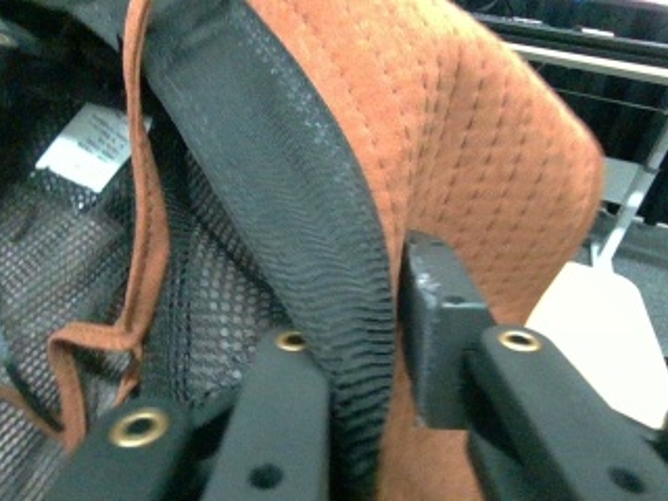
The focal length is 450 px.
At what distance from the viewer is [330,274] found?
83mm

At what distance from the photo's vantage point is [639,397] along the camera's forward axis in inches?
14.51

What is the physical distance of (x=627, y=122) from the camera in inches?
68.41

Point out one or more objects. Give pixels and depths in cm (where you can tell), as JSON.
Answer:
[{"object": "brown suede", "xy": [479, 126], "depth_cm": 11.0}, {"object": "sweatband", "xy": [280, 178], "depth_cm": 9.0}, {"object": "white label", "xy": [92, 147]}]

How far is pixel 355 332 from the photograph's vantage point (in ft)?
0.254

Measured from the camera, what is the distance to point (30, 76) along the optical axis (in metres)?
0.132

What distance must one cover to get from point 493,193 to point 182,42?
8.6 cm

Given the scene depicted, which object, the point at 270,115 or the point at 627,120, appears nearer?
the point at 270,115

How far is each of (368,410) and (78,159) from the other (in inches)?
4.80

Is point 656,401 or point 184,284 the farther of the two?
point 656,401

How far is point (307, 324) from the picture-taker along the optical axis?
0.255ft

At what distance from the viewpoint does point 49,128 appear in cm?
14.1

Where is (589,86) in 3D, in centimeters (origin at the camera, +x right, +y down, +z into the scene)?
(96.0, -61.5, 168.8)

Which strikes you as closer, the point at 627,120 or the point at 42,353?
the point at 42,353

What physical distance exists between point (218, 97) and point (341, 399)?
67 mm

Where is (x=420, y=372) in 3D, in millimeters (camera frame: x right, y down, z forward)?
(15, 21, 79)

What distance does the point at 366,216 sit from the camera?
0.086 metres
